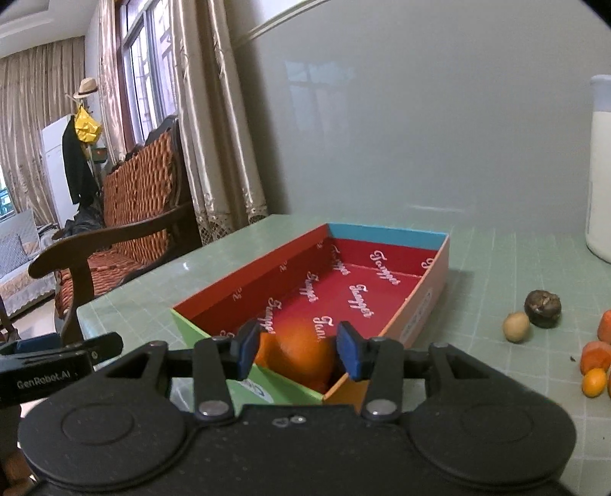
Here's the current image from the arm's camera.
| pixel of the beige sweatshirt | Not found |
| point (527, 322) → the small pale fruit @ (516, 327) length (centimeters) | 1.2 |
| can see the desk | Yep |
